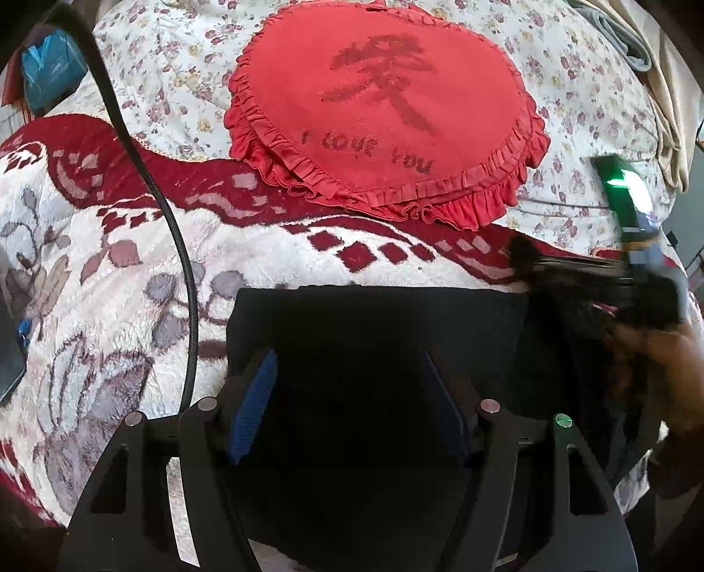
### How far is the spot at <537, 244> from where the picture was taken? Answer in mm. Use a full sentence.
From the lens, the spot at <537, 244> is about 324 millimeters away.

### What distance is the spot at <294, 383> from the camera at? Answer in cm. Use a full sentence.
Seen from the camera, the spot at <294, 383> lies at a depth of 11.9 centimeters.

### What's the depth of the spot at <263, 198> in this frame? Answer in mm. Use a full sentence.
Relative to the camera, the spot at <263, 198> sits at a depth of 249 millimeters.

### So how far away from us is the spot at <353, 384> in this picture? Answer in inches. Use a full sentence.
The spot at <353, 384> is at a depth of 4.7 inches.

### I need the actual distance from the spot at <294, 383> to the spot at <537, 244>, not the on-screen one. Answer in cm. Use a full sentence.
The segment joining the spot at <294, 383> and the spot at <537, 244> has a length of 38.2 centimeters.

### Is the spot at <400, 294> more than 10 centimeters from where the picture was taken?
yes

